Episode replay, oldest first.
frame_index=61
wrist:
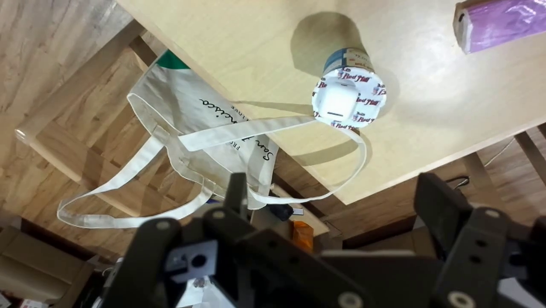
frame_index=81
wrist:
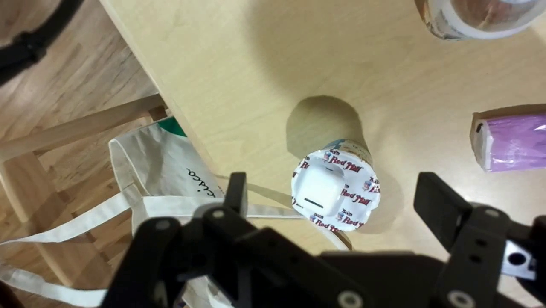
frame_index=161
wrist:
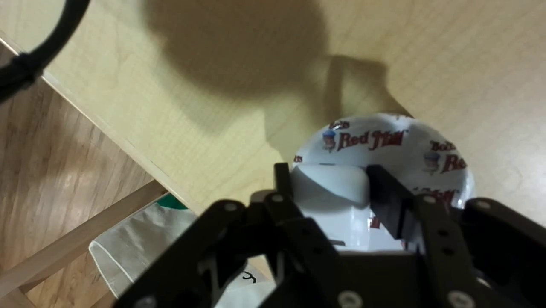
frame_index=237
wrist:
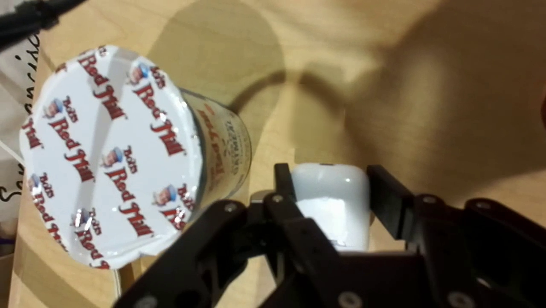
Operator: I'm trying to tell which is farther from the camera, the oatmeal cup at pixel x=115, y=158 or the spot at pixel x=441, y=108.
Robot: the spot at pixel x=441, y=108
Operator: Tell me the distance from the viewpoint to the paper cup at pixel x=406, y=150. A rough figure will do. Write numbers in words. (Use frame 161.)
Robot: fifteen centimetres
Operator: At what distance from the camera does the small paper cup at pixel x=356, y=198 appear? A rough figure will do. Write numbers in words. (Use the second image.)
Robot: thirty-four centimetres
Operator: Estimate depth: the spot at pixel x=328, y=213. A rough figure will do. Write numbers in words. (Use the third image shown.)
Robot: sixteen centimetres
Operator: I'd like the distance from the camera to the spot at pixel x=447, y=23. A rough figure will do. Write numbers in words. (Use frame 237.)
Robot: seventeen centimetres
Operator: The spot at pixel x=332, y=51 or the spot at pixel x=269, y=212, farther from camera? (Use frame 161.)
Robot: the spot at pixel x=332, y=51
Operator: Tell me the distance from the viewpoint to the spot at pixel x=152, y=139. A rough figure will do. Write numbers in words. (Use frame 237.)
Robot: thirteen centimetres
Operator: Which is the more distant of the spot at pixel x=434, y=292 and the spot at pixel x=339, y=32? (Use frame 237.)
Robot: the spot at pixel x=339, y=32
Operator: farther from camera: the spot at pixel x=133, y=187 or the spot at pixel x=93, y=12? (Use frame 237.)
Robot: the spot at pixel x=93, y=12
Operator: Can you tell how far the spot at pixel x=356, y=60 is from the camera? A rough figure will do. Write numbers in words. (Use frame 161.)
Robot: twenty-three centimetres
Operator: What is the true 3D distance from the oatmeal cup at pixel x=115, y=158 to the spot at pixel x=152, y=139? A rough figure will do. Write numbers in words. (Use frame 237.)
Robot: two centimetres
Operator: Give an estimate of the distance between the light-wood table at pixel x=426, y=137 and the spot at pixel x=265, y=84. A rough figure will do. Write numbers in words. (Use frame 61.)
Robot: twenty-nine centimetres
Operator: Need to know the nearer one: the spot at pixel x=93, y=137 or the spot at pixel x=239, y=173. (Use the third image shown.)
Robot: the spot at pixel x=239, y=173
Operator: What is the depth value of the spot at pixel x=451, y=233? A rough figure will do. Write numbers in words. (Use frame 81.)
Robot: thirteen centimetres
